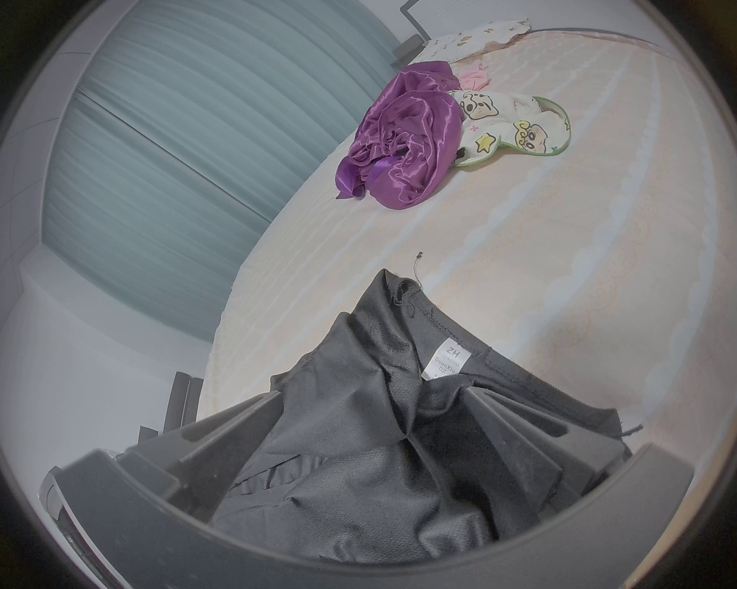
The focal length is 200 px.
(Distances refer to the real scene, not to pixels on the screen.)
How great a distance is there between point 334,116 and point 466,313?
1650 millimetres

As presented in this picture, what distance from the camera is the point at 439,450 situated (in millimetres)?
84

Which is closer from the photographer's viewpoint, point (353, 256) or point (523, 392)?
point (523, 392)

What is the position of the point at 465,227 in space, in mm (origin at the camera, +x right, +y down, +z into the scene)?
(84, -58, 157)

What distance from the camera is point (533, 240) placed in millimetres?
112

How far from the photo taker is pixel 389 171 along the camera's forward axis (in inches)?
9.09

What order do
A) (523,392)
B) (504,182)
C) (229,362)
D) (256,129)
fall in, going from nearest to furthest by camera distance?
(523,392)
(504,182)
(229,362)
(256,129)

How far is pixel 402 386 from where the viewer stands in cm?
11.6

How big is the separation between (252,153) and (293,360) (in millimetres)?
1563

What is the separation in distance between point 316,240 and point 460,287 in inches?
12.11

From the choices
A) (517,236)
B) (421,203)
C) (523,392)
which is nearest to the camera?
(523,392)

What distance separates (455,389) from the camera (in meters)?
0.097

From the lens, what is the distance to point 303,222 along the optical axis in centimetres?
52.4

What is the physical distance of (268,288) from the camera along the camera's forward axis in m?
0.459

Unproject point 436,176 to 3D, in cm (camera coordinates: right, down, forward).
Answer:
(7.2, -12.6, 18.7)

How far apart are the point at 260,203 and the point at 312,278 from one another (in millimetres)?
1439

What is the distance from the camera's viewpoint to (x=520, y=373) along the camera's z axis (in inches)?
3.42

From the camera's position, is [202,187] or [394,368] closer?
[394,368]

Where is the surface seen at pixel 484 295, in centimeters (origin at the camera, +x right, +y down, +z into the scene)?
(7.8, 0.1, 12.3)

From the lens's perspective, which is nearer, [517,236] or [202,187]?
[517,236]

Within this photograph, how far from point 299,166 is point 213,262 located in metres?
1.121

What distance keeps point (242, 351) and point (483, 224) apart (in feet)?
1.630

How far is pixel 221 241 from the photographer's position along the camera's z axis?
141.2cm
